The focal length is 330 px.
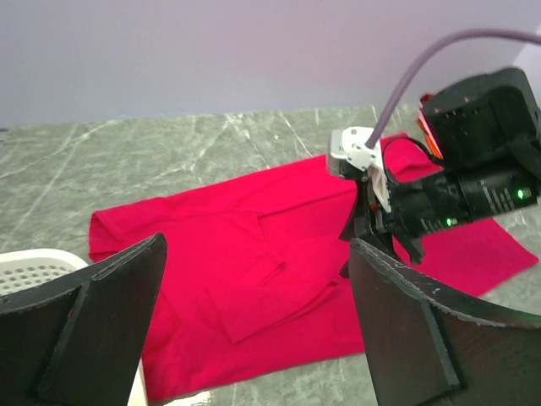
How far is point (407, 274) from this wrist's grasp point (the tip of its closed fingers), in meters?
0.069

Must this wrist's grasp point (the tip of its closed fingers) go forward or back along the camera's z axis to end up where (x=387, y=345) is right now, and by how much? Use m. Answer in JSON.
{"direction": "back", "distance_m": 0.049}

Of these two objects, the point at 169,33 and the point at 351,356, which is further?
the point at 169,33

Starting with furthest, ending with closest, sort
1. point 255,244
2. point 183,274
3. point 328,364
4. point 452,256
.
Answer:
point 452,256, point 255,244, point 183,274, point 328,364

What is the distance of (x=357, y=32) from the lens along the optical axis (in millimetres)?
660

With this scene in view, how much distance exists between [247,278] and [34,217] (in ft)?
1.119

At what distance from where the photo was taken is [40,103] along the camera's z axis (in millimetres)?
608

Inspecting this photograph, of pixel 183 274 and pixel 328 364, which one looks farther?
pixel 183 274

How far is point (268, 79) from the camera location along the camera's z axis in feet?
2.273

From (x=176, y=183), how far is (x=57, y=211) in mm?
187

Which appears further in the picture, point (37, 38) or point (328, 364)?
point (37, 38)

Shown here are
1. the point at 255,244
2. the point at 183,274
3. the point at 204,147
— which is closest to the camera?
the point at 183,274

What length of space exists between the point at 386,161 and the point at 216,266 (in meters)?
0.410

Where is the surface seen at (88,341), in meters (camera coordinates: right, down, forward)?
(-0.048, 0.036, 0.087)

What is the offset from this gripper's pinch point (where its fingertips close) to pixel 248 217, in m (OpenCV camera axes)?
(-0.027, 0.003, 0.394)

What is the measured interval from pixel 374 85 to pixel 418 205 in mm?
555

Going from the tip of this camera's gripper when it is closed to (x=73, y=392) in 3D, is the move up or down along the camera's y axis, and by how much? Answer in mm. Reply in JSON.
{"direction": "down", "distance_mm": 29}

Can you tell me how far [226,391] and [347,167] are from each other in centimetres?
29.8

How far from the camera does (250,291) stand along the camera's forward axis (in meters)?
0.464

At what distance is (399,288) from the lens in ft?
0.297

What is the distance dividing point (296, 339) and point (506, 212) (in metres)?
0.283

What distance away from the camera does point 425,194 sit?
0.303 metres

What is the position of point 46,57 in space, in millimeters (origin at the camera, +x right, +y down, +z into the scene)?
(-376, -249, 553)

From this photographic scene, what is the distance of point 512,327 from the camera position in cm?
4.9

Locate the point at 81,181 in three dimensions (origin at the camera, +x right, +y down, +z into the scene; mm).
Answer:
(-318, -40, 556)

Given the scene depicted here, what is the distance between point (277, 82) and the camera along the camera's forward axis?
0.702m

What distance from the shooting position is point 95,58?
57.3 centimetres
